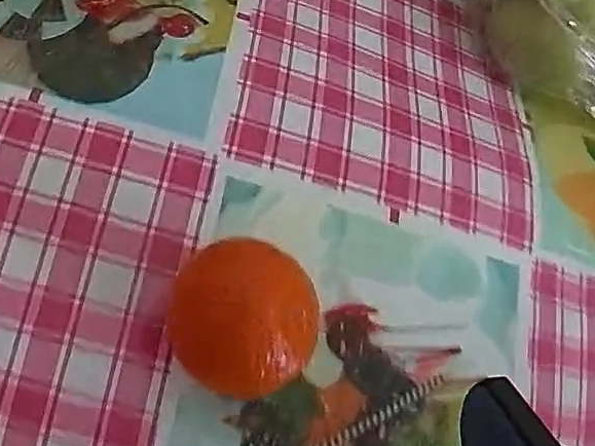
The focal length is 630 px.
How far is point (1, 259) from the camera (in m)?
0.171
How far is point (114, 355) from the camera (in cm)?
16.9
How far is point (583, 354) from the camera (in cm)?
20.6
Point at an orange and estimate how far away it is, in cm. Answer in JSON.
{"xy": [243, 326], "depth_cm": 14.7}
